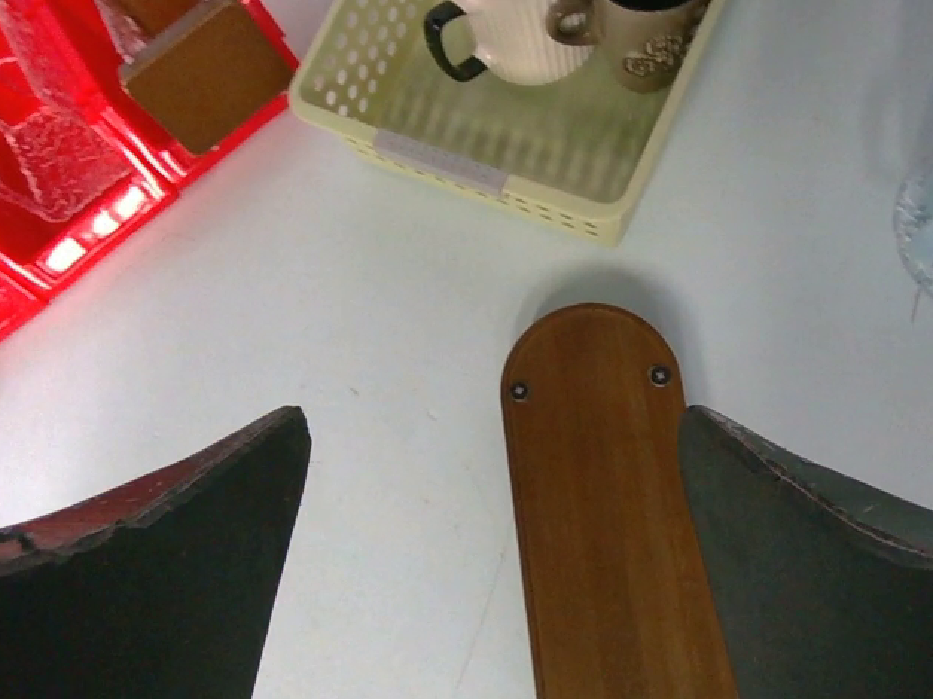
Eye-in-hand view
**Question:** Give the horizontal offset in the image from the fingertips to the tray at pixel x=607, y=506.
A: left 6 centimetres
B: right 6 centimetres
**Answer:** B

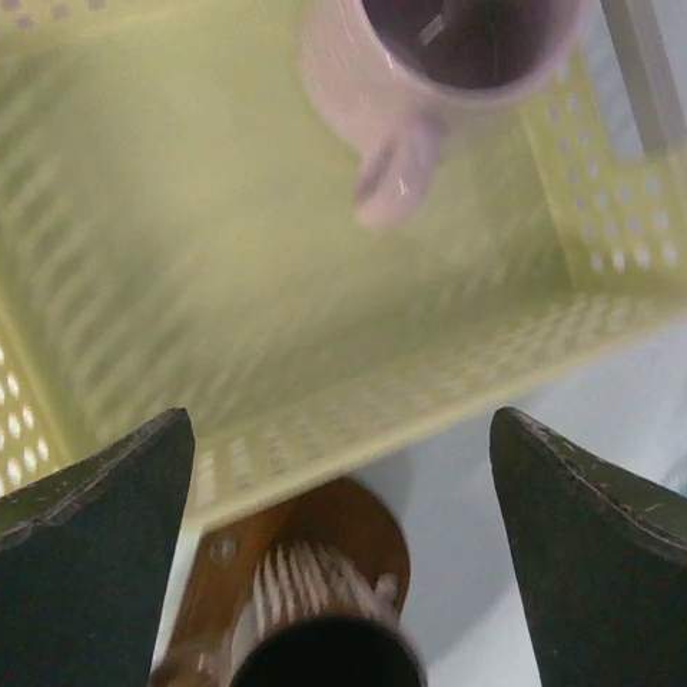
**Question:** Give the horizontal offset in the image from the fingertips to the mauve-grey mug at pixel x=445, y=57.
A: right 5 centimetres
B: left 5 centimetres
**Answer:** A

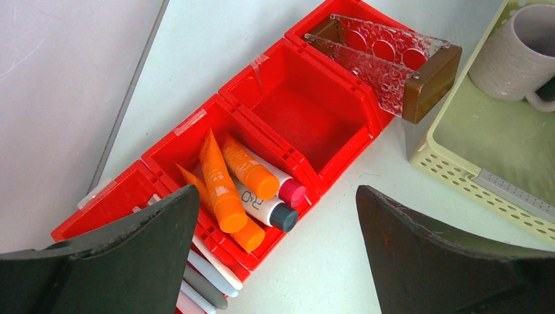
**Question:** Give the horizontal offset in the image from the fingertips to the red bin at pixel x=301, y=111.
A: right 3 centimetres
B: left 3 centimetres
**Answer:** A

